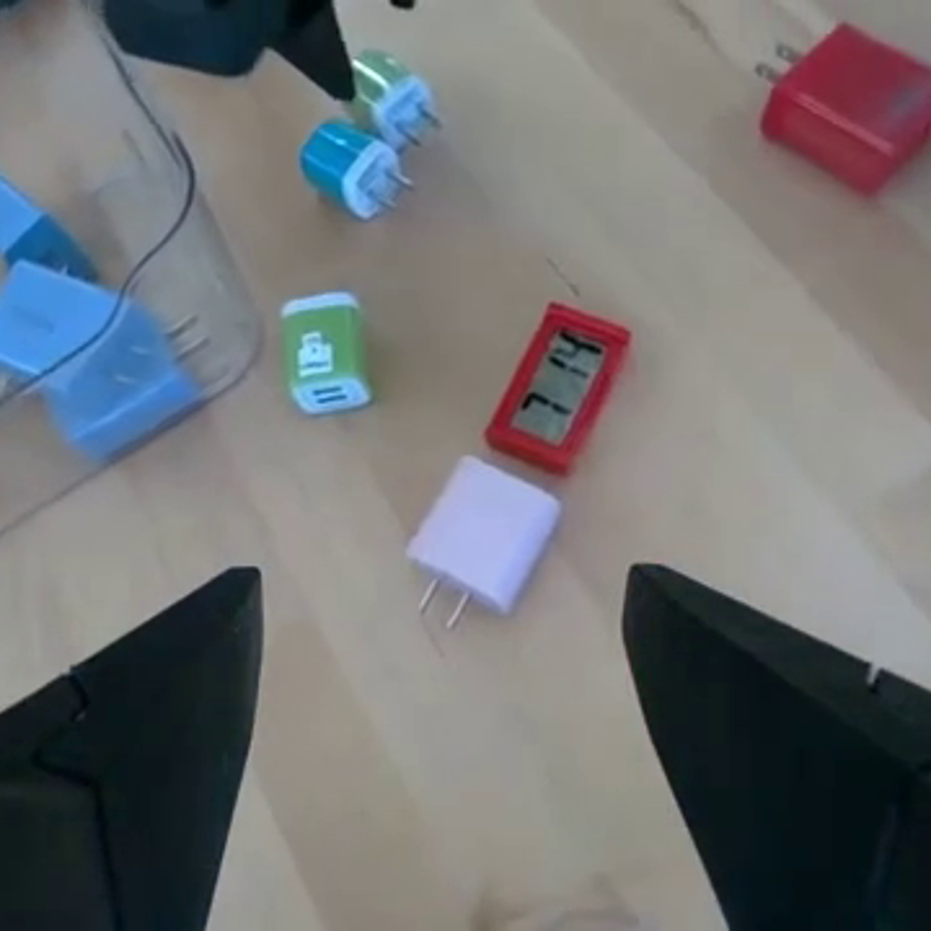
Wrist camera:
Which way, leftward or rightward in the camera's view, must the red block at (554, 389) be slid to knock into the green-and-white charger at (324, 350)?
leftward
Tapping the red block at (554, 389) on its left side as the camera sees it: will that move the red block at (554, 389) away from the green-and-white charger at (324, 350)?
yes
